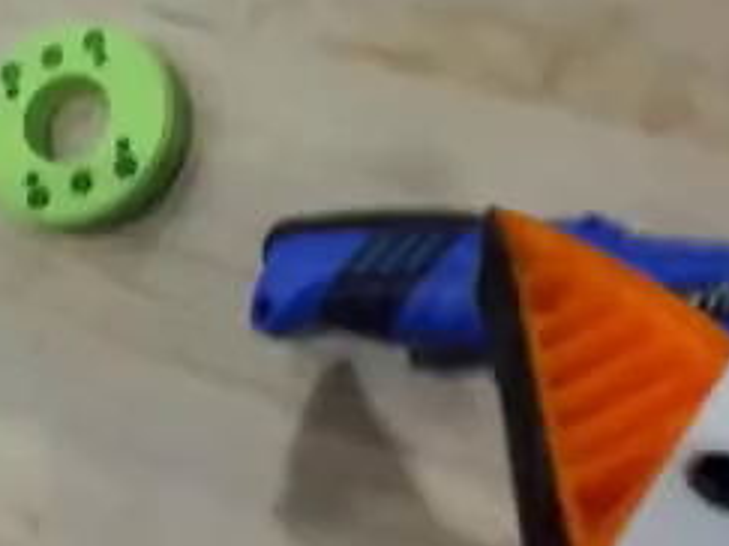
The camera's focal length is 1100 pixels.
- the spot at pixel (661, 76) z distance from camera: 406 millimeters
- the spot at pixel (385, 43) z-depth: 426 millimeters
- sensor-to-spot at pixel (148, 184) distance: 416 millimeters
